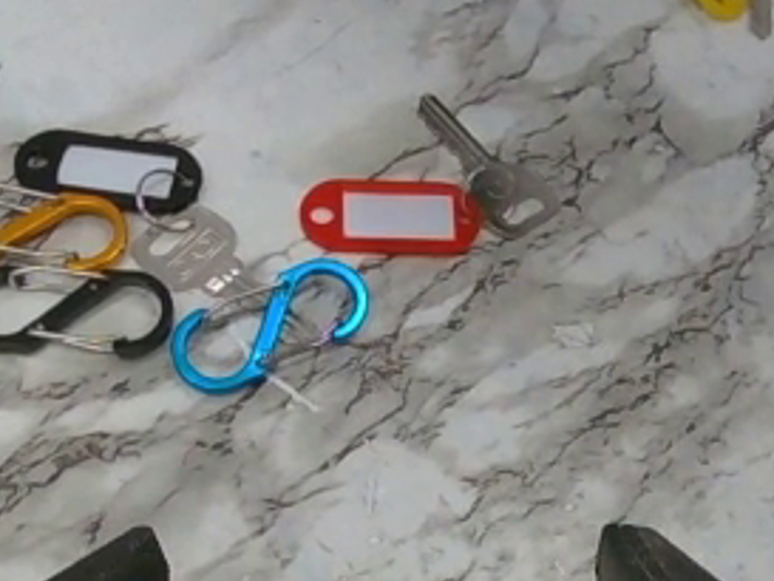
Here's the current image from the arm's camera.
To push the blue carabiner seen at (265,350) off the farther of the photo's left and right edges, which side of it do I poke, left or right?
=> left
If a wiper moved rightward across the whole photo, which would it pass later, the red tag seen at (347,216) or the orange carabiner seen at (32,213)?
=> the red tag
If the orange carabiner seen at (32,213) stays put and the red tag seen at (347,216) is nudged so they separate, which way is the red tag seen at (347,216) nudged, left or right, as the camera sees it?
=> right
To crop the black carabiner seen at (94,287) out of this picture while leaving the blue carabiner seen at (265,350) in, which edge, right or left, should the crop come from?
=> left
